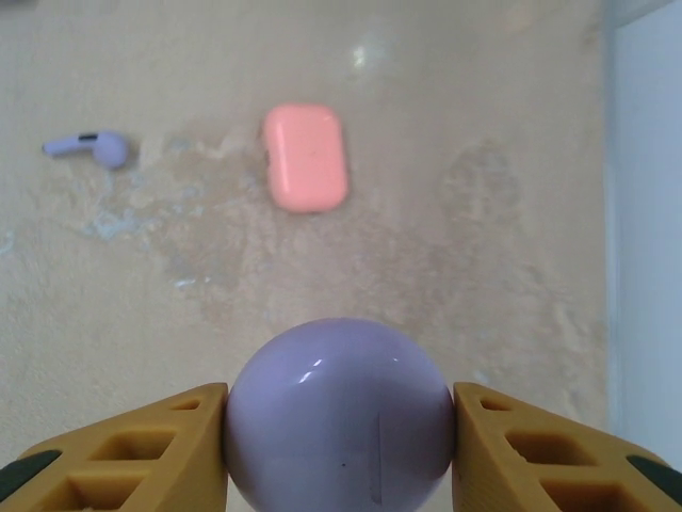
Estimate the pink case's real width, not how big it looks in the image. about 4.2 cm
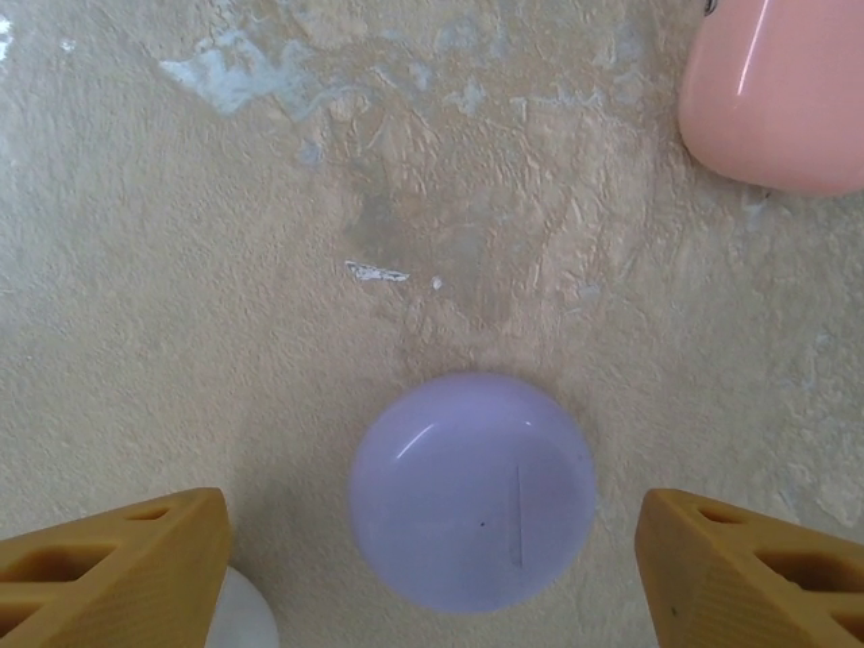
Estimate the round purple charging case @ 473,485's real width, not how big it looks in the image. about 4.7 cm
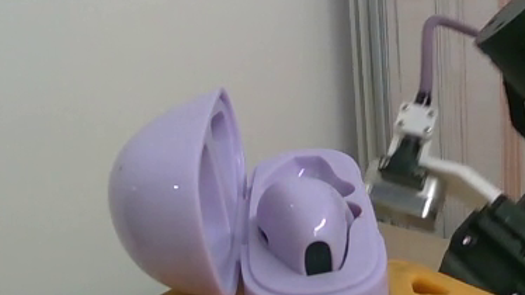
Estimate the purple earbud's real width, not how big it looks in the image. about 1.4 cm
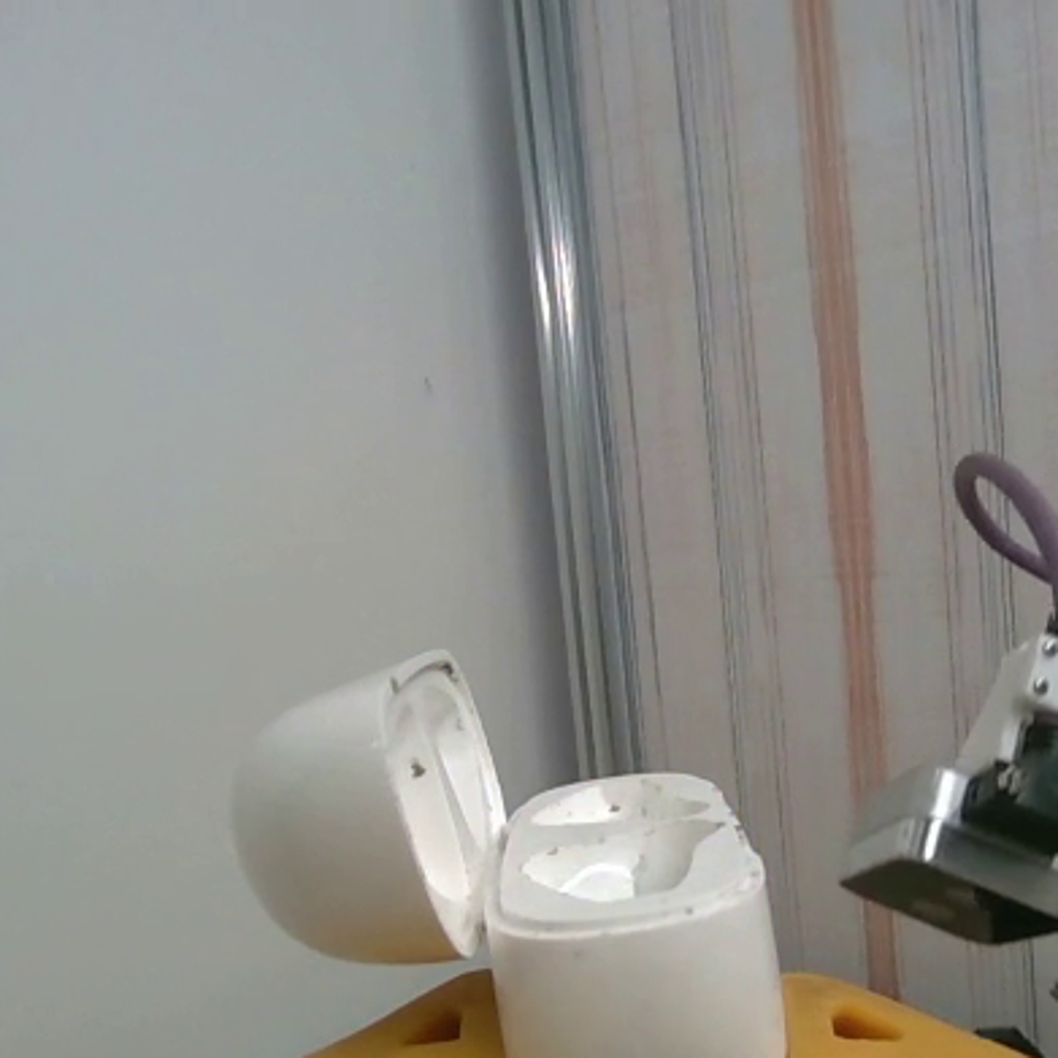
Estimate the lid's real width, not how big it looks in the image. about 2.2 cm
